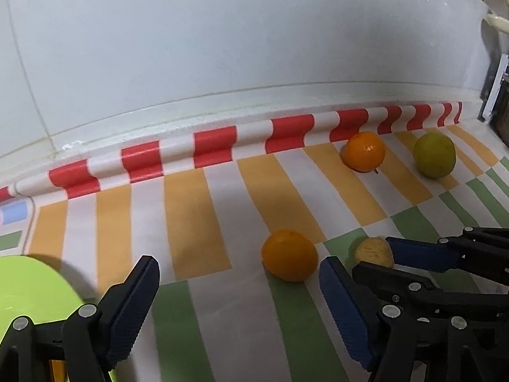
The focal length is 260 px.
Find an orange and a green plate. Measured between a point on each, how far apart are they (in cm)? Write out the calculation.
Orange: pixel (287, 254), depth ≈ 14.5 cm
Green plate: pixel (36, 286), depth ≈ 13.1 cm
Difference across the image ≈ 17.5 cm
Depth difference = 14.5 - 13.1 = 1.4 cm
Straight-line distance = √(difference across the image² + depth difference²) = √(17.5² + 1.4²) = 17.6 cm
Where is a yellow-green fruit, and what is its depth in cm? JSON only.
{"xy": [434, 152], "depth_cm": 20.3}
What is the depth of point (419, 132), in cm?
29.3
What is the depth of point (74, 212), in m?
0.204
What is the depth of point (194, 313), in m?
0.144
